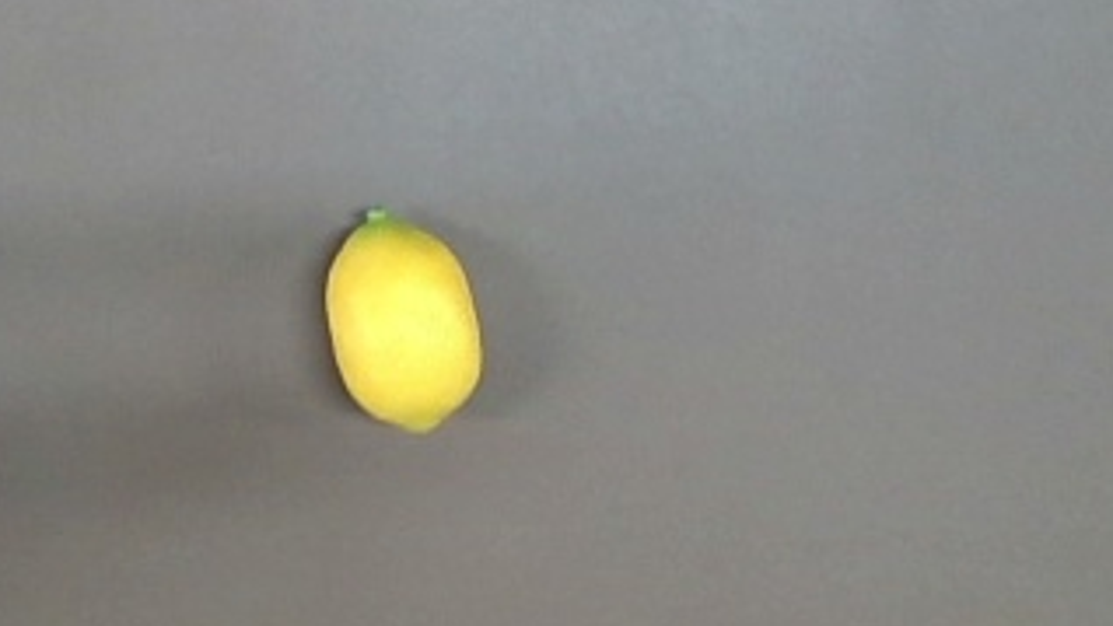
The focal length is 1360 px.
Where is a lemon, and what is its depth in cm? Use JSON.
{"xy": [404, 313], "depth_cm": 53.8}
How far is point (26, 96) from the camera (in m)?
0.583
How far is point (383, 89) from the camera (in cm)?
58.3
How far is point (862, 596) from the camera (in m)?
0.604
